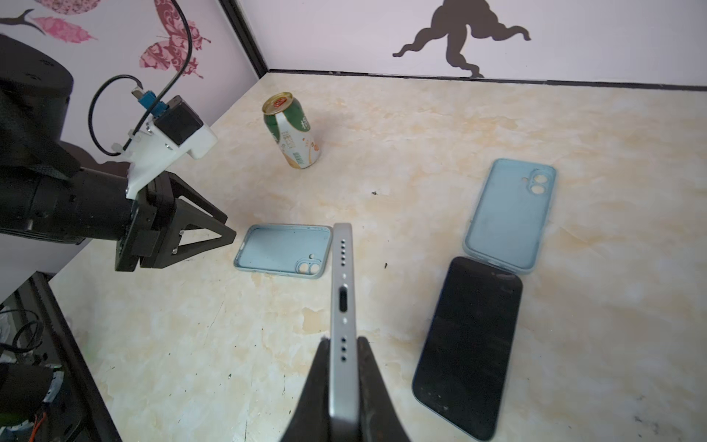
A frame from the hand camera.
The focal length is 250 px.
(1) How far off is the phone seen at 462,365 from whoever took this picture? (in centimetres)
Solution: approximately 23.5 centimetres
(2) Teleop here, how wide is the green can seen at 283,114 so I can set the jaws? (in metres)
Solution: approximately 0.061 metres
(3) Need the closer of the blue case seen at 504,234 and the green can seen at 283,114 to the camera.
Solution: the blue case
